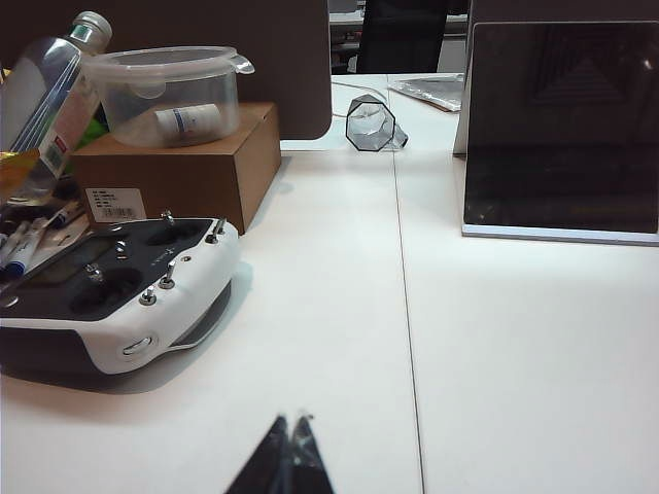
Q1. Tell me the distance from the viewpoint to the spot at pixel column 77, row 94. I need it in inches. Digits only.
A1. 19.8

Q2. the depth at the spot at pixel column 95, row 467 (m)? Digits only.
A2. 0.274

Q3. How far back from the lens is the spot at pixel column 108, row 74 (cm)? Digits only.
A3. 45.2

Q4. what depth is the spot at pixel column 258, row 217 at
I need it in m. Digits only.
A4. 0.552

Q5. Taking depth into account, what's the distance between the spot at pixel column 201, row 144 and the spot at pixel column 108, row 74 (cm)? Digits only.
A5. 10.5

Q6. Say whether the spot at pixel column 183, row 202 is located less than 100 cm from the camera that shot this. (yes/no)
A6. Yes.

